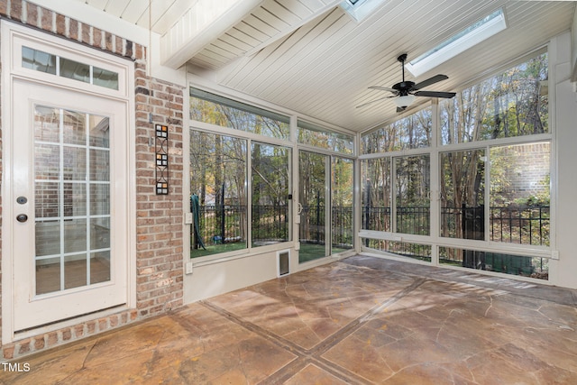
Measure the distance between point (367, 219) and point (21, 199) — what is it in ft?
17.5

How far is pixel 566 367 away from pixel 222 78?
4.20 m

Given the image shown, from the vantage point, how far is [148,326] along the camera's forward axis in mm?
2553

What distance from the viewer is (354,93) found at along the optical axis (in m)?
4.21

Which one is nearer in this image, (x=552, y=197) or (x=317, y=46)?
(x=317, y=46)

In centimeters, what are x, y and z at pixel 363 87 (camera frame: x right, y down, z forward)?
(115, -161, 407)

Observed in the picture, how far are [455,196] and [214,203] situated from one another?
13.5 feet

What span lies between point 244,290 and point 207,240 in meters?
0.85

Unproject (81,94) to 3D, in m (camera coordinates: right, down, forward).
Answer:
(-1.89, -0.90, 2.43)

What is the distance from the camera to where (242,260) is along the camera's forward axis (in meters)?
3.66

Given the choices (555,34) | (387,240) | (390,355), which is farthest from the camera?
(387,240)

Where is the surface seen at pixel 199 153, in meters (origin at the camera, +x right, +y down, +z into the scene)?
(-1.09, -0.48, 3.28)

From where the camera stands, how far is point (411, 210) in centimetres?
516

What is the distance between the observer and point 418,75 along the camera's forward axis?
4031 mm

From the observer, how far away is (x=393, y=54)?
137 inches

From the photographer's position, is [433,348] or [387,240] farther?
[387,240]

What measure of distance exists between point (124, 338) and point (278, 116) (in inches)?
133

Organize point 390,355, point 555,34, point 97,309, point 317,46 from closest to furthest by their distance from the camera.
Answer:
point 390,355 → point 97,309 → point 317,46 → point 555,34

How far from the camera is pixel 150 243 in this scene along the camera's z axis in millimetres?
2738

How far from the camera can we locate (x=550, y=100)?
386 cm

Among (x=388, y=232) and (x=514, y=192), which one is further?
(x=388, y=232)

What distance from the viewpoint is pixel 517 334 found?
243cm

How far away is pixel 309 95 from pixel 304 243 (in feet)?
8.04
